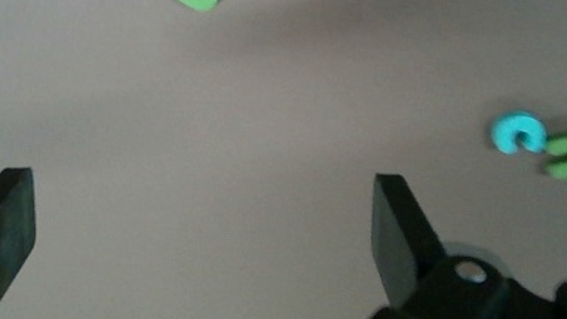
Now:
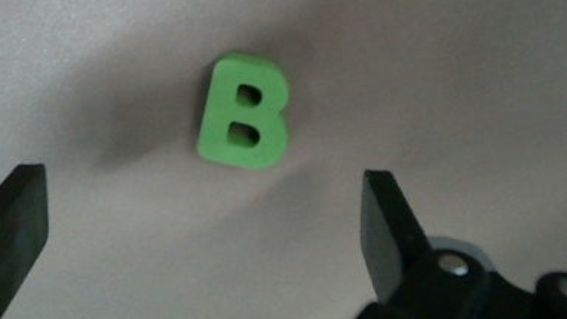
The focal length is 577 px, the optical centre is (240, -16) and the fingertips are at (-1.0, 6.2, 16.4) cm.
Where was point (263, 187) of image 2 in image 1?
[202, 21]
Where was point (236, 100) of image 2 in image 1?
out of view
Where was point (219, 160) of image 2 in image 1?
[180, 0]
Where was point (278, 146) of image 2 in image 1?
[212, 0]
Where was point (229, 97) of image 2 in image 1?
out of view
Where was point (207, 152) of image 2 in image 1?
out of view
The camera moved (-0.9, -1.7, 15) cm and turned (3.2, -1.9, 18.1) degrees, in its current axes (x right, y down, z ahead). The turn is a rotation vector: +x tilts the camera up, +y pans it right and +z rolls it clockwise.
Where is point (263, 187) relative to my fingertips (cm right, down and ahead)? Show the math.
Same point in image 1: (202, 21)
Lens distortion: small
Without the rotation = (202, 21) rotated by (-3.2, 1.9, -18.1) degrees = (239, 60)
Disparity in y = 60 - 187 = -127 px
Pixels from centre = 60 - (-16) = 76 px
Depth = (focal length × move down - pixels from centre × move ahead) / disparity = (577 × (-1.7) - 76 × 15) / (-127) = (-980.9 - 1140) / (-127) = -2120.9 / (-127) = 16.7 cm
Right of the camera = (x - centre x) × depth / focal length = (263 - 240) × 16.7 / 577 = 0.7 cm
Down from the camera = (y - centre y) × depth / focal length = (187 - (-16)) × 16.7 / 577 = 5.9 cm
Offset = (right, down, depth) - fingertips = (0.7, 5.9, 16.7) - (-1.0, 6.2, 16.4) = (1.7, -0.3, 0.3) cm
Between the fingers? yes
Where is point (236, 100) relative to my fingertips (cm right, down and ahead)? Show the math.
Same point in image 1: out of view, so can't triangulate
Depth by eye ≈ 16.5 cm
Right of the camera = (x - centre x) × depth / focal length = (236 - 240) × 16.5 / 577 = -0.1 cm
Down from the camera = (y - centre y) × depth / focal length = (100 - (-16)) × 16.5 / 577 = 3.3 cm
Offset = (right, down, depth) - fingertips = (-0.1, 3.3, 16.5) - (-1.0, 6.2, 16.4) = (0.9, -2.9, 0.1) cm
Between the fingers? no
